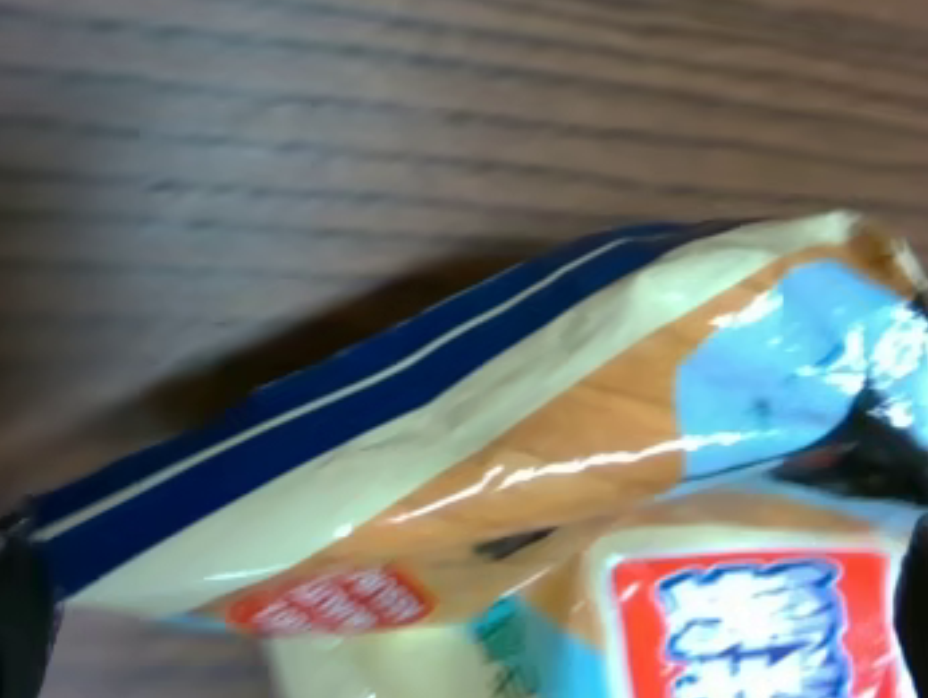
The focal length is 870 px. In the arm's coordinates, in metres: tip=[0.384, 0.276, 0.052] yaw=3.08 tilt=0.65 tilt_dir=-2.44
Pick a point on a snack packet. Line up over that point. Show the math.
Snack packet: at (645, 409)
Going straight down, the gripper lands at: (423, 529)
Error right in the picture ≈ 0.030 m
Error up in the picture ≈ 0.013 m
Picture right, in the arm's axes = (cos(yaw), sin(yaw)) = (cos(3.08), sin(3.08)) = (-0.998, 0.062)
Picture up, in the arm's axes = (-sin(yaw), cos(yaw)) = (-0.062, -0.998)
Move = error right × picture right + error up × picture up = 0.030 × (-0.998, 0.062) + 0.013 × (-0.062, -0.998) = (-0.031, -0.011) m
New position = tip + move = (0.384, 0.276) + (-0.031, -0.011) = (0.353, 0.265) m
Distance to move = √((-0.031)² + (-0.011)²) = 0.033 m
Lined up before the move (within 0.02 m)? 0.033 ≥ 0.02, so no
